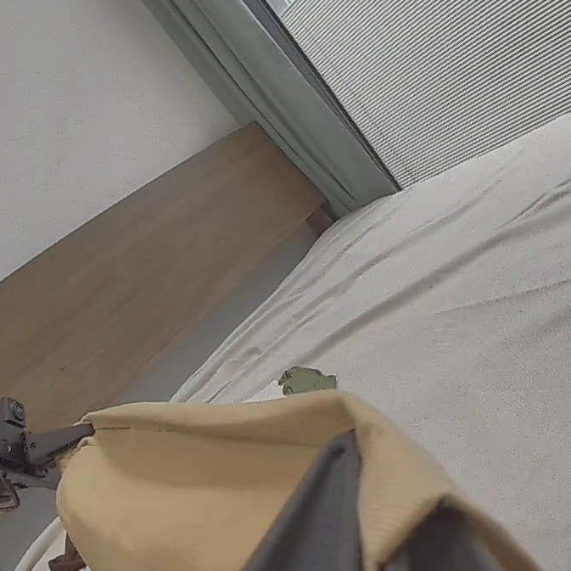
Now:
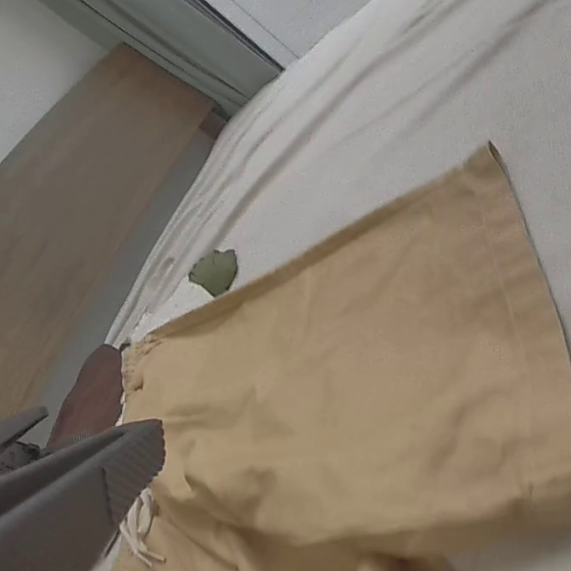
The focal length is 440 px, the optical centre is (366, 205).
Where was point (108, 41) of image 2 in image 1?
[242, 117]
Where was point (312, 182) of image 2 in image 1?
[430, 338]
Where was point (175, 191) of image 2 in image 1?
[268, 274]
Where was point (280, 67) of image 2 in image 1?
[396, 184]
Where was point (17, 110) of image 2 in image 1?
[143, 157]
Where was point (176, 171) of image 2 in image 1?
[274, 256]
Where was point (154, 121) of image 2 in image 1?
[266, 204]
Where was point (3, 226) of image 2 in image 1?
[102, 262]
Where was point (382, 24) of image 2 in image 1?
[515, 182]
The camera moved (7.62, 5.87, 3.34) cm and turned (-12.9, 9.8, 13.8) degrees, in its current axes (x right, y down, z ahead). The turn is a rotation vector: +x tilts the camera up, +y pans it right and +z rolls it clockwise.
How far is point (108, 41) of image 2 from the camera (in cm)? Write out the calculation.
In image 1: (242, 117)
Lens distortion: too large to triangulate
Estimated depth ≈ 131.4 cm
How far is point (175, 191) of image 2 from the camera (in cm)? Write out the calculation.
In image 1: (268, 274)
Lens distortion: too large to triangulate
Estimated depth ≈ 130.6 cm
